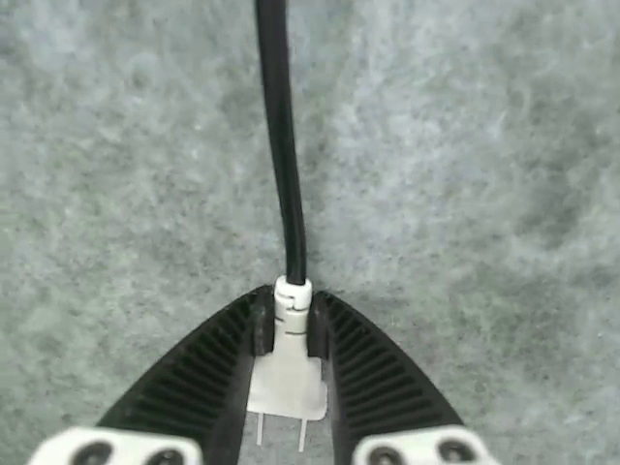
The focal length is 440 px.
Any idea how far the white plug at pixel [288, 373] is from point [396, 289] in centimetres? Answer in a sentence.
The segment joining the white plug at pixel [288, 373] and point [396, 289] has a length of 3.8 cm.

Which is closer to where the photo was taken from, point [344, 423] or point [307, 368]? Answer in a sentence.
Comparing point [344, 423] and point [307, 368], the smaller distance from the camera belongs to point [344, 423].

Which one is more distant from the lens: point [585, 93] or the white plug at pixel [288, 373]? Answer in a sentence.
Between point [585, 93] and the white plug at pixel [288, 373], the greater distance from the camera belongs to the white plug at pixel [288, 373].

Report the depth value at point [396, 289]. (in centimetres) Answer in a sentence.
In camera coordinates, point [396, 289] has a depth of 11.9 cm.

